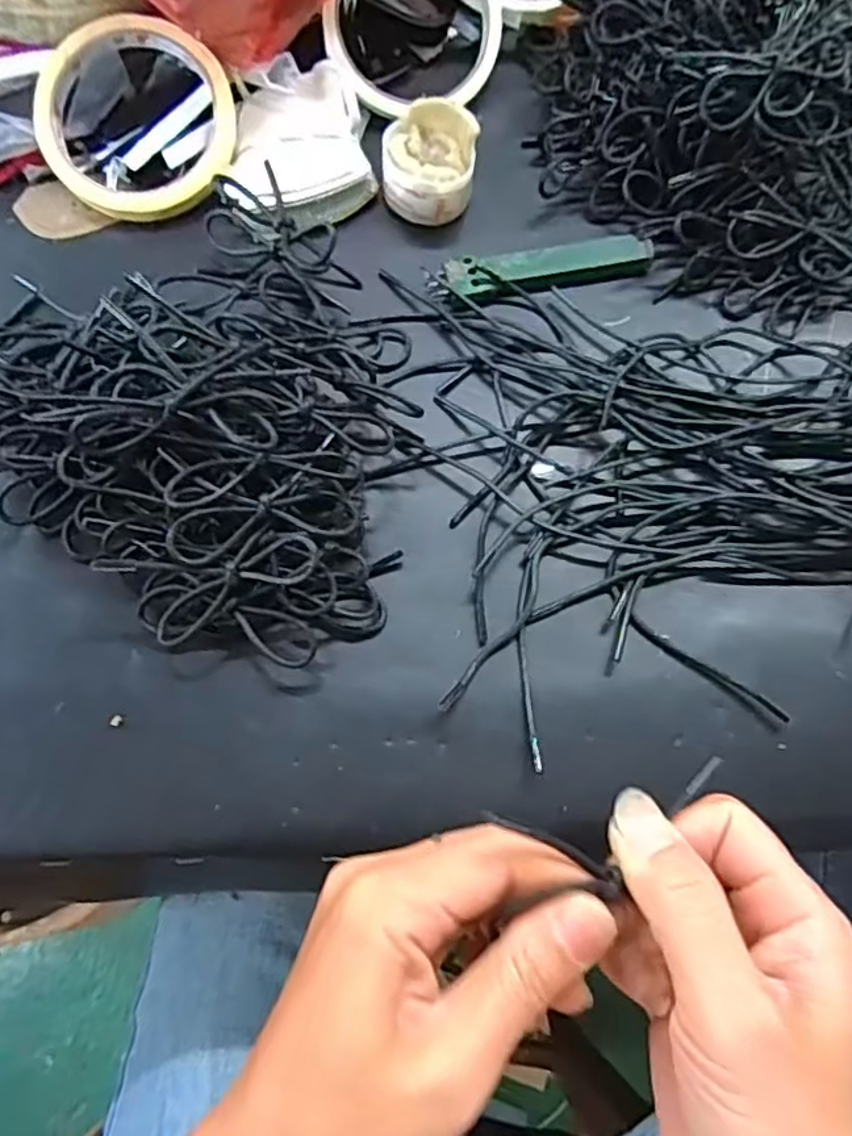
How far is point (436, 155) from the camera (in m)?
0.340
